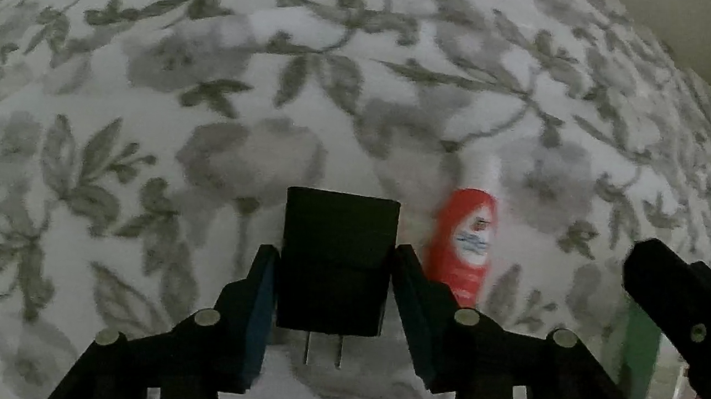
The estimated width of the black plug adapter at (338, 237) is 1.5 inches.
